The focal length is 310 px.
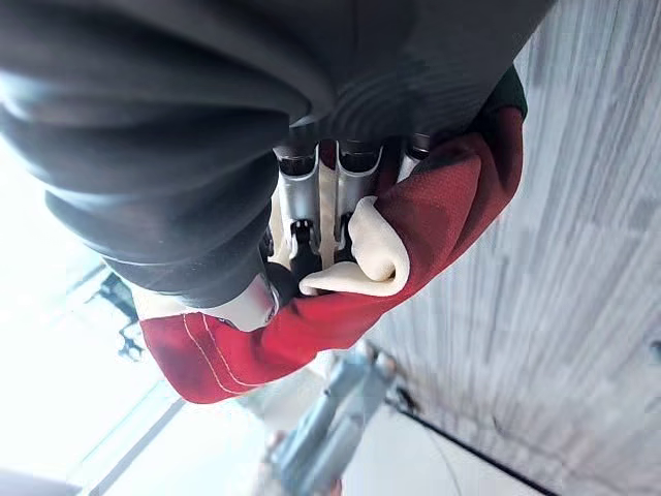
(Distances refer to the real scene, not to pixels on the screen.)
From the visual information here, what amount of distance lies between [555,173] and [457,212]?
0.665m

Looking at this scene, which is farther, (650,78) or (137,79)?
(650,78)

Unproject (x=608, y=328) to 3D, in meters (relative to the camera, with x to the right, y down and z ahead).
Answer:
(0.696, 0.163, 0.748)

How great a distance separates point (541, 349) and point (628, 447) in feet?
1.710

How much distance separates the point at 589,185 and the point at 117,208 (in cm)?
74.6

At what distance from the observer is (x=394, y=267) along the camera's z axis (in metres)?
0.082

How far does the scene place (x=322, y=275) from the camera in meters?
0.106

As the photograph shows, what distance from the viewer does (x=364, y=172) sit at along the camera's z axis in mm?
98

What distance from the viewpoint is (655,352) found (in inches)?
28.24

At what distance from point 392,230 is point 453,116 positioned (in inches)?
1.38

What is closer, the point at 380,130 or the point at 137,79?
the point at 137,79

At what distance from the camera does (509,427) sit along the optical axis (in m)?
1.383

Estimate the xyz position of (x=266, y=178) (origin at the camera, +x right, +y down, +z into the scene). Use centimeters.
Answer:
(-1.1, -1.7, 6.4)

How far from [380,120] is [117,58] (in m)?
0.064

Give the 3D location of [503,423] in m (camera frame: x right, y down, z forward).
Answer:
(0.813, 0.728, 1.392)

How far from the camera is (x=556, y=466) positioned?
139.4 cm

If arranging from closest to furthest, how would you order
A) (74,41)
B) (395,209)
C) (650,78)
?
(74,41) < (395,209) < (650,78)

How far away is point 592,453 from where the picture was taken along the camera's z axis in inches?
45.49

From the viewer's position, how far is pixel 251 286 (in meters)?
0.090

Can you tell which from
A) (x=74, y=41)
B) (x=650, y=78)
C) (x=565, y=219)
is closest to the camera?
(x=74, y=41)

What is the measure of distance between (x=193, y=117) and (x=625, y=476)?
1816 mm

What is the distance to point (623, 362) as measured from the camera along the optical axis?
790mm
